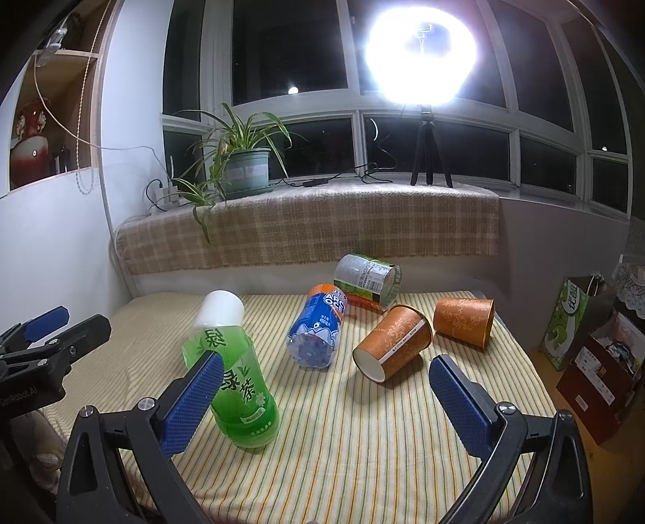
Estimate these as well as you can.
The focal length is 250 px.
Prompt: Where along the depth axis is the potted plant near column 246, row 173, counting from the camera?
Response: 0.549 metres

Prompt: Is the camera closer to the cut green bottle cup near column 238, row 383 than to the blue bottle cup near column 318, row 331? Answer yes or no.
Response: yes

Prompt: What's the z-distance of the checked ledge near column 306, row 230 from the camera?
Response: 0.466 metres

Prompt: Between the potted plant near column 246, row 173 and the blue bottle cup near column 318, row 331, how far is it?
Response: 0.447 metres

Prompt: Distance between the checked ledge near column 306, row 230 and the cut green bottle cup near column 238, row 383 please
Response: 0.343 metres

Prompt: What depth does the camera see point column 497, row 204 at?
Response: 0.408 metres

